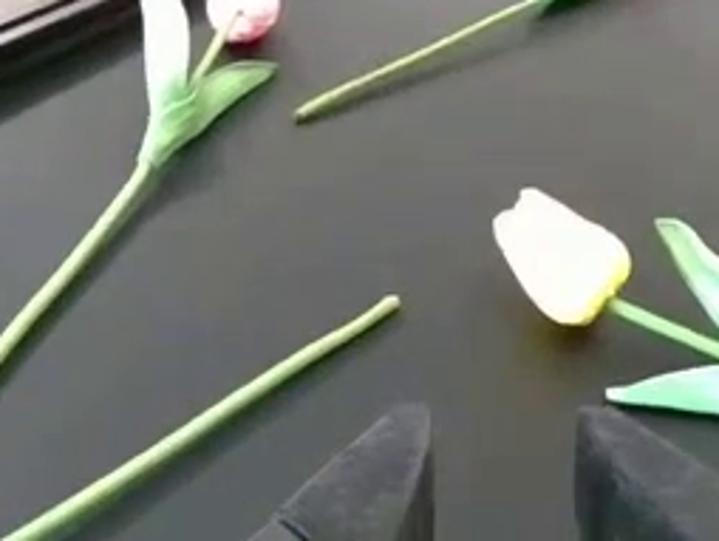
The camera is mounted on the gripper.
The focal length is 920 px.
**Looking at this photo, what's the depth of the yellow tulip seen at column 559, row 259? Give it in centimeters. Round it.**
28 cm

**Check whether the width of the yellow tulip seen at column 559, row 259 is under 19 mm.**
No

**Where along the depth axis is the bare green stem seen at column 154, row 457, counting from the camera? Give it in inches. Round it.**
9 in

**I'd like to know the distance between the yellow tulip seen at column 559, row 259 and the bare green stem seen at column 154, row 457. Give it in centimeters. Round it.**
13 cm

